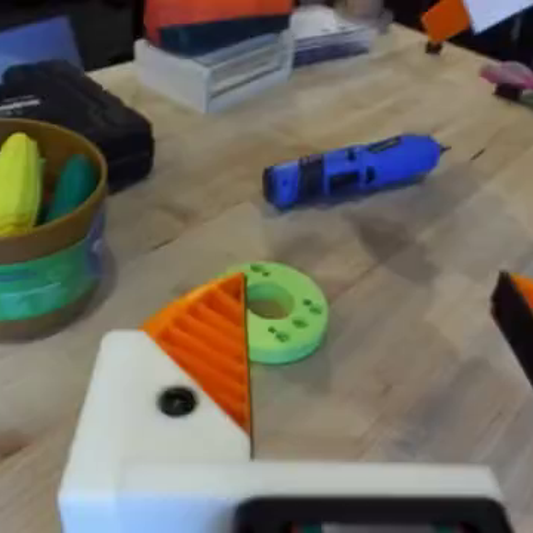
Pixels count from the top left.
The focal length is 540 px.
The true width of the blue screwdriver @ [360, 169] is 1.8 inches.
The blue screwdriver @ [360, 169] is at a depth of 20.1 inches.
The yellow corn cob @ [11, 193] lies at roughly 12.8 inches from the camera.
